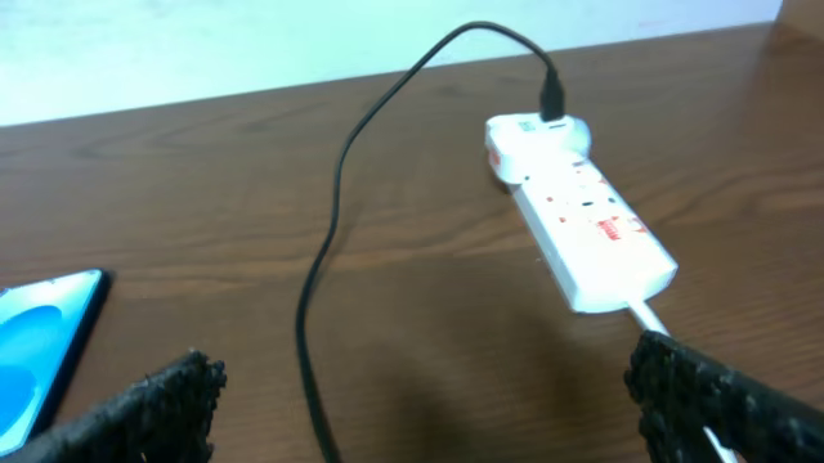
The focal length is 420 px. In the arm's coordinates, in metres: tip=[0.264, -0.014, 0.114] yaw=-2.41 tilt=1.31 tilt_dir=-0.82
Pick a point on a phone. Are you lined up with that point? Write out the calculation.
Phone: at (49, 308)
Going straight down, the gripper lands: below the image
Gap right in the image ≈ -0.258 m
Gap up in the image ≈ 0.132 m
Image right, in the arm's axes = (cos(yaw), sin(yaw)) = (cos(-2.41), sin(-2.41)) = (-0.744, -0.668)
Image up, in the arm's axes = (-sin(yaw), cos(yaw)) = (0.668, -0.744)
Move = gap right · image right + gap up · image up = -0.258 · (-0.744, -0.668) + 0.132 · (0.668, -0.744) = (0.280, 0.074) m
Target = tip + move = (0.264, -0.014) + (0.280, 0.074) = (0.544, 0.060) m
Length of the move = √(0.280² + 0.074²) = 0.290 m
Lined up (within 0.02 m)? 0.290 ≥ 0.02, so no
